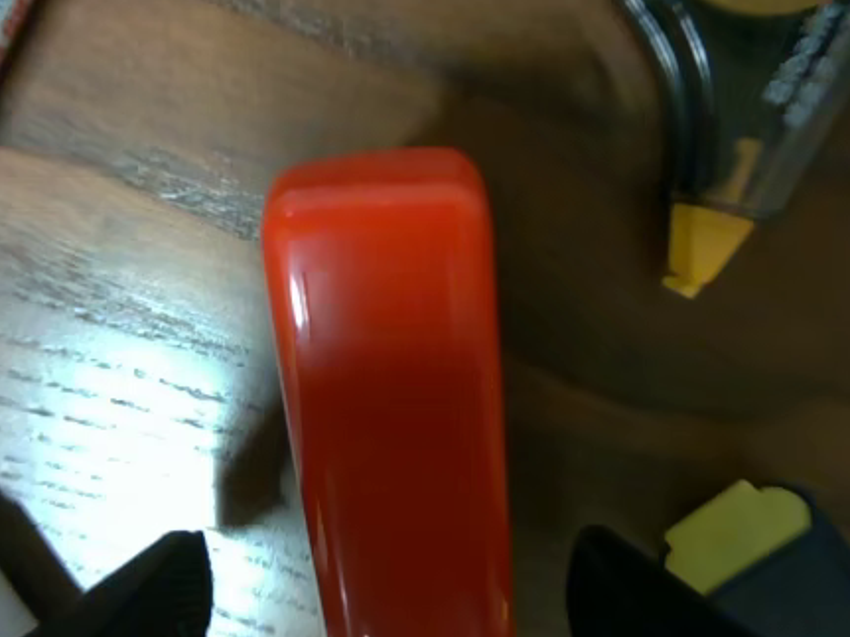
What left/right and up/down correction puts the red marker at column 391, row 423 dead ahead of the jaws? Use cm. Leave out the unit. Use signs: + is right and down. 0.1, -3.8
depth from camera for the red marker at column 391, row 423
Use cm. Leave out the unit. 6.2
